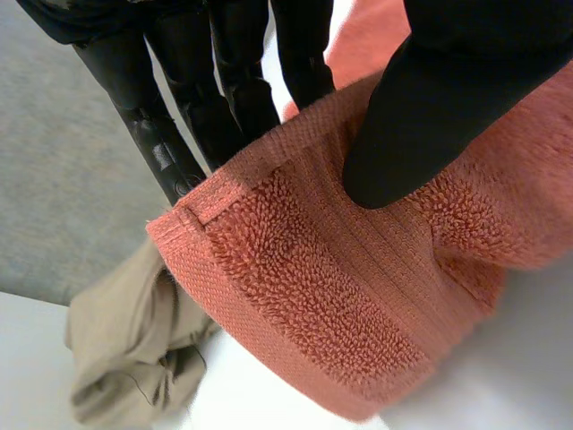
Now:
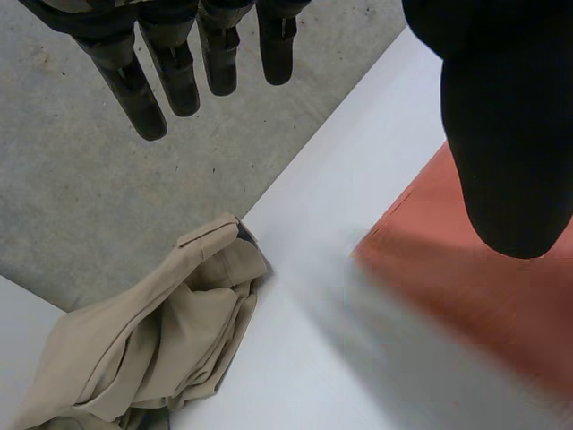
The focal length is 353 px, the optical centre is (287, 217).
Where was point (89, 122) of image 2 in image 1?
[21, 112]
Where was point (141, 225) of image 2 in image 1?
[108, 204]
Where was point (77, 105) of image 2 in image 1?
[0, 97]
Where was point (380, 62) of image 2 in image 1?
out of view
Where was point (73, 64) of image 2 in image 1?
out of view
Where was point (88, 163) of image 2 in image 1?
[33, 156]
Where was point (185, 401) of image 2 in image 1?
[210, 332]
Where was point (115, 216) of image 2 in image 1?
[78, 202]
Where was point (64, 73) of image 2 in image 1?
out of view
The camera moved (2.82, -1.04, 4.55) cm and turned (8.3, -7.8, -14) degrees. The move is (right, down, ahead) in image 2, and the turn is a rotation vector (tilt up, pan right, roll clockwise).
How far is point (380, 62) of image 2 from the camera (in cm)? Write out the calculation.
Same point in image 1: out of view, so can't triangulate
Estimated depth ≈ 65.8 cm
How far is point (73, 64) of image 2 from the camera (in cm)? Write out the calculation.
Same point in image 1: out of view, so can't triangulate
Estimated depth ≈ 55.2 cm
